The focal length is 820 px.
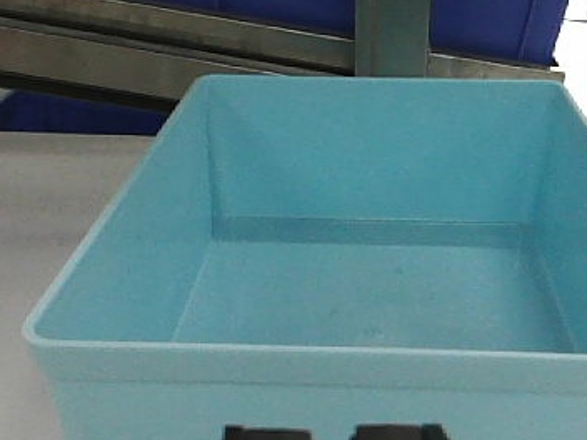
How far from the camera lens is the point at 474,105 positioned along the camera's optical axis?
543 mm

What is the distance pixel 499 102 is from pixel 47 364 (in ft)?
1.17

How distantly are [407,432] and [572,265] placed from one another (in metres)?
0.38

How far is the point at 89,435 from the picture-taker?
308 mm

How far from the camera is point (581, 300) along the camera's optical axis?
43.5 centimetres

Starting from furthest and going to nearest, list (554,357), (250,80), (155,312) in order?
1. (250,80)
2. (155,312)
3. (554,357)

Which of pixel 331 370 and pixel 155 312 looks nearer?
pixel 331 370

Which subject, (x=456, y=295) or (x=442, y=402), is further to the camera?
(x=456, y=295)

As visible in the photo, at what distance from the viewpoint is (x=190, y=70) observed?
747 millimetres

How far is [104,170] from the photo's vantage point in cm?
66.7

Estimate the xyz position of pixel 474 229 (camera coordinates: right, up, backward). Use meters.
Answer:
(0.126, -0.006, -0.567)

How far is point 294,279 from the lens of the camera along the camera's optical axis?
0.52m

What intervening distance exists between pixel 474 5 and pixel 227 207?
34.0 centimetres

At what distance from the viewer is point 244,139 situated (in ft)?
1.87

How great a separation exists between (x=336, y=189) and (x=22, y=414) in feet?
0.86

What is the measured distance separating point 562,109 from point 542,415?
27.7cm

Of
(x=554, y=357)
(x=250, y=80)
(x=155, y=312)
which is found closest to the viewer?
(x=554, y=357)

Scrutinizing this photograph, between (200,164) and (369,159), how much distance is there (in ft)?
0.38

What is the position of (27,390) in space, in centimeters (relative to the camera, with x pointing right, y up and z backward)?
(-13.5, -8.8, -42.8)

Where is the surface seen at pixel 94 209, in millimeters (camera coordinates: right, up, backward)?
(-145, 7, -615)

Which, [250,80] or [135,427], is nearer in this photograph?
[135,427]

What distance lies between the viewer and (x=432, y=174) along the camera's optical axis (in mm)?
565

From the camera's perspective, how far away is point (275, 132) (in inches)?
22.30
